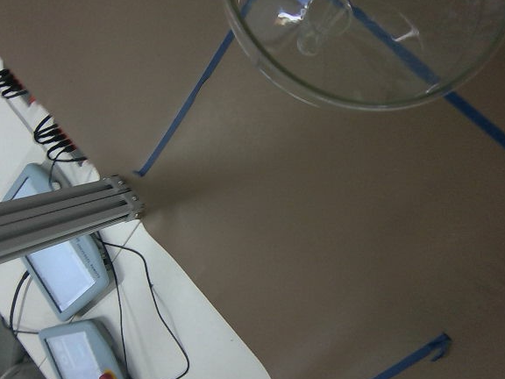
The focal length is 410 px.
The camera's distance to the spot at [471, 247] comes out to 38.5 centimetres.
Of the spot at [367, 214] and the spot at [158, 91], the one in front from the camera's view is the spot at [367, 214].
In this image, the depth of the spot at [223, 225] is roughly 53.7 centimetres.
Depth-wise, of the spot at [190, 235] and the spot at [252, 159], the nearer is the spot at [252, 159].
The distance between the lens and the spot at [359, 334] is 46.4 centimetres.
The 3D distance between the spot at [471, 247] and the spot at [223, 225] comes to 28.8 centimetres.
